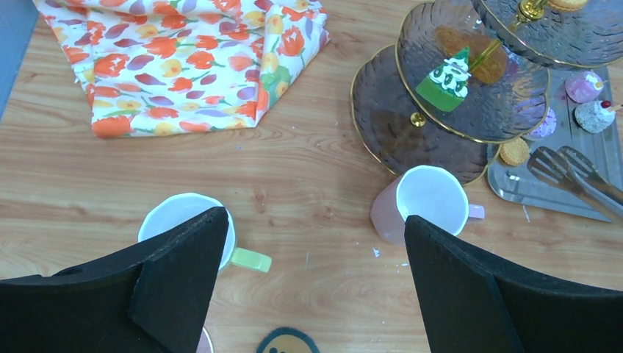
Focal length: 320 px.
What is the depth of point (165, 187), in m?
0.399
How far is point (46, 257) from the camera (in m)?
0.354
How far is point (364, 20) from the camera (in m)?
0.536
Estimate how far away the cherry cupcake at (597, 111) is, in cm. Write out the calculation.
Physical span: about 5.2 cm
Edges: (595, 101), (602, 130)
Span in the image = sqrt((602 - 595)^2 + (130 - 101)^2) = 30 px
Distance = focal length * physical span / span in the image = 320 * 5.2 / 30 = 55.5 cm
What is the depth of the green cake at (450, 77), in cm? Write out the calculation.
Physical span: about 4.3 cm
Edges: (439, 66), (467, 94)
Span in the image = sqrt((467 - 439)^2 + (94 - 66)^2) = 40 px
Distance = focal length * physical span / span in the image = 320 * 4.3 / 40 = 34.4 cm
